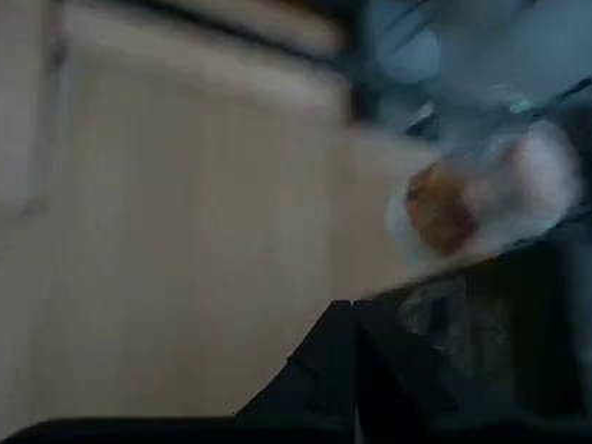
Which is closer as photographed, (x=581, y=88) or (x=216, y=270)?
(x=216, y=270)

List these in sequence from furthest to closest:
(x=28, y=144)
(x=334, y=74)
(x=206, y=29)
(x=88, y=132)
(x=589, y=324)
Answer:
(x=334, y=74), (x=206, y=29), (x=28, y=144), (x=88, y=132), (x=589, y=324)

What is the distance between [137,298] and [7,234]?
0.162 m

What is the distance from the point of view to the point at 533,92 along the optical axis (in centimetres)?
209.7

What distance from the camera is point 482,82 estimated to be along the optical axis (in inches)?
75.76

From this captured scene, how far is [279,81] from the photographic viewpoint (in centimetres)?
38.3

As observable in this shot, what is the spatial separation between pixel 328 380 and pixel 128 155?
0.352ft

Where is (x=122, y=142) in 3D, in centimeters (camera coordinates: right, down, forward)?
(-5.4, -2.4, 14.7)

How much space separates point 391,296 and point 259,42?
29.4 centimetres

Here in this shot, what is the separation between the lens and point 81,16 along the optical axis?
316mm

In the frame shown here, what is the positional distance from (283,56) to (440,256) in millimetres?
266

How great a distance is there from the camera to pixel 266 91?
1.222 feet

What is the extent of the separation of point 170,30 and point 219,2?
2.20 inches

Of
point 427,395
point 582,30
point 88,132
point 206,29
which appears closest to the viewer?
point 427,395

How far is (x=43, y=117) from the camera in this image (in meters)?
0.283

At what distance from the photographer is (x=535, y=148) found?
157mm

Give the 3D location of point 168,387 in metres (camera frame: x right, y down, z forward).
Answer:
(-0.036, 0.047, 0.131)

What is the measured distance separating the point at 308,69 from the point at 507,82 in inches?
75.64

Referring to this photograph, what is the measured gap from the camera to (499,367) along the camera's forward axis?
11.0 centimetres

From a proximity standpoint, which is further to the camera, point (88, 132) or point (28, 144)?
point (28, 144)

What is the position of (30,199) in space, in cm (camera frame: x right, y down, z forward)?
(-14.8, -1.3, 26.5)

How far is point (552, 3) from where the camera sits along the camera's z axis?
2486 millimetres

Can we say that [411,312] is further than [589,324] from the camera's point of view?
Yes
